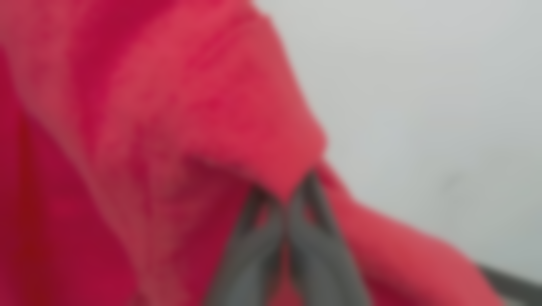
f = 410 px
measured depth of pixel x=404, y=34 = 50 centimeters
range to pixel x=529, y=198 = 51 centimeters
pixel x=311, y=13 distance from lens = 56 centimeters
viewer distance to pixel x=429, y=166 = 57 centimeters
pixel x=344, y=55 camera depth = 56 centimeters
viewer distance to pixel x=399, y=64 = 52 centimeters
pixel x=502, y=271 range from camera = 58 centimeters
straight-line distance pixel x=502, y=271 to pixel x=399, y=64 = 33 centimeters
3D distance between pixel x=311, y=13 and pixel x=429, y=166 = 26 centimeters
